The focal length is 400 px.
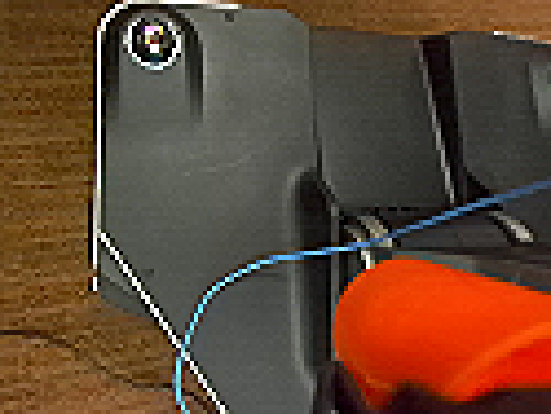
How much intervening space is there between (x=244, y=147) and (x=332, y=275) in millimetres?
163

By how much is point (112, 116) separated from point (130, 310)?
195 millimetres

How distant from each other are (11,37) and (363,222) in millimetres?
483

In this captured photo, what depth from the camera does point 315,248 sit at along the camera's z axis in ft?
1.35

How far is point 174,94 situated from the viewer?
1.377 ft

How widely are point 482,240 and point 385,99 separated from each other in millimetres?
237

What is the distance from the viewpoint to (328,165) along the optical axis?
0.48 metres

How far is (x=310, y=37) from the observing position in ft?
1.69

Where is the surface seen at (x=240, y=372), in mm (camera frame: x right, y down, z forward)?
(-34, 159, 385)

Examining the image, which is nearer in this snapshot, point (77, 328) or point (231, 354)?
point (231, 354)

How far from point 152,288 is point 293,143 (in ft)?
0.69

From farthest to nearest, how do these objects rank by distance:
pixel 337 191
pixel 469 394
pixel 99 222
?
pixel 337 191
pixel 99 222
pixel 469 394

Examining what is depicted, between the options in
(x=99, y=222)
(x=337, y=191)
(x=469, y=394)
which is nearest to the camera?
(x=469, y=394)

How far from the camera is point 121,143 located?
1.318 ft

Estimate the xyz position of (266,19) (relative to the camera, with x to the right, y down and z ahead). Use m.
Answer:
(-0.010, -0.214, 0.457)

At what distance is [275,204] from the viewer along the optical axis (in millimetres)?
421

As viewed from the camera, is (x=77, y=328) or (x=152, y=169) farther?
(x=77, y=328)

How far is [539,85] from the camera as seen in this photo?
0.54 meters

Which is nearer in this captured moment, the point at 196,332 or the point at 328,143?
the point at 196,332

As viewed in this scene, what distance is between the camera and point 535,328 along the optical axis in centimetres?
11.9

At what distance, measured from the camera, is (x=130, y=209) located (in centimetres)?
39.3

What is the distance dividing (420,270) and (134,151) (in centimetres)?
31.8

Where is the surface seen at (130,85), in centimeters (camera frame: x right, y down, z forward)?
(-14.9, -12.4, 41.0)
